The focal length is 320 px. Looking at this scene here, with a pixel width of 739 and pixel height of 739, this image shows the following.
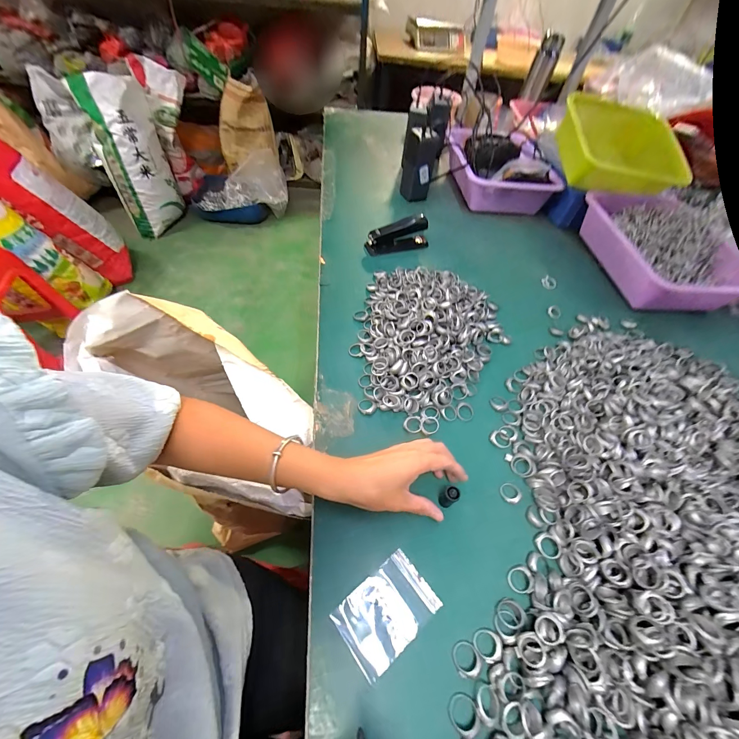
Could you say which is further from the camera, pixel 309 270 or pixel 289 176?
pixel 289 176

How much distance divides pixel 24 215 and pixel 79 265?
0.24 meters

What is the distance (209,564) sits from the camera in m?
0.38

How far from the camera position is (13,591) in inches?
6.01

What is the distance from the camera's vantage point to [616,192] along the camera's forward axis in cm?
68.2

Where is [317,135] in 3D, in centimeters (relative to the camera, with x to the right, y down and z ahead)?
(-33.8, -151.6, 208.9)

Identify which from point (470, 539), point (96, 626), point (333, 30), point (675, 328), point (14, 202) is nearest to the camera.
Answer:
point (96, 626)

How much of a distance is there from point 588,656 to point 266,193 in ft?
7.08

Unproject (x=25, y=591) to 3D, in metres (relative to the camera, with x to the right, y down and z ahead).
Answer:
(-0.167, 0.108, 0.156)

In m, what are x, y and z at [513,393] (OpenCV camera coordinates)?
(0.202, 0.034, 0.452)

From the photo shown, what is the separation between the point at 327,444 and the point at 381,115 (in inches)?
47.21

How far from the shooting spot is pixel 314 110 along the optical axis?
6.369 feet

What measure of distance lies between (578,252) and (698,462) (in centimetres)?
52.1

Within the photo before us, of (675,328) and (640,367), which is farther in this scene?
(675,328)

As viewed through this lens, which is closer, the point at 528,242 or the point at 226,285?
the point at 528,242

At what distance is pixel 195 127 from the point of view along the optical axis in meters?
2.11

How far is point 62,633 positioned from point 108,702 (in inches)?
1.86

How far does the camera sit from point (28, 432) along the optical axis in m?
0.19

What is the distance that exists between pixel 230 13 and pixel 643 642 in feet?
8.47

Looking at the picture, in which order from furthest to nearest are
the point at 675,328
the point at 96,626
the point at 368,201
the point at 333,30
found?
the point at 333,30 > the point at 368,201 > the point at 675,328 > the point at 96,626

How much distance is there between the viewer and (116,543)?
0.765ft

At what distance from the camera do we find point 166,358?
602 millimetres

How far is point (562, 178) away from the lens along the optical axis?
0.72m
